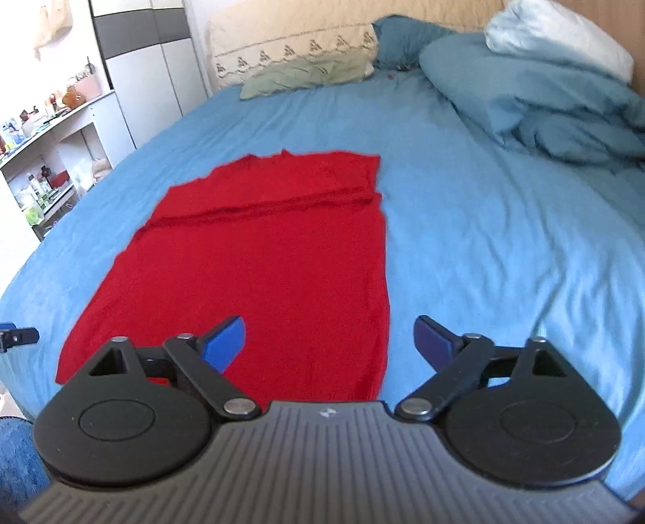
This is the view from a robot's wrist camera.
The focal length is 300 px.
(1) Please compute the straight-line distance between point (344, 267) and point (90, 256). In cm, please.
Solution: 54.8 cm
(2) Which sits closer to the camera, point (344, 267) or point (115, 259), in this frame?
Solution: point (344, 267)
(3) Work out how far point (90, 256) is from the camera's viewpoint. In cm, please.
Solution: 49.6 cm
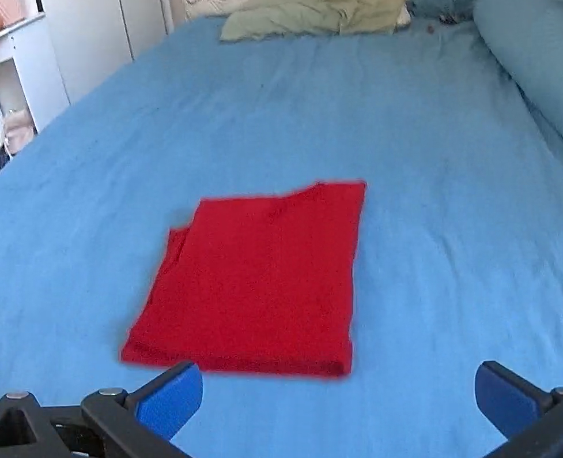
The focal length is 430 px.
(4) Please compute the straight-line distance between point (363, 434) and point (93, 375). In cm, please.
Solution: 30.2 cm
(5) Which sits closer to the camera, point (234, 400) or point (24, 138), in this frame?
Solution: point (234, 400)
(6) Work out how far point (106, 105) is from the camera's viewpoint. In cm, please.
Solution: 117.1 cm
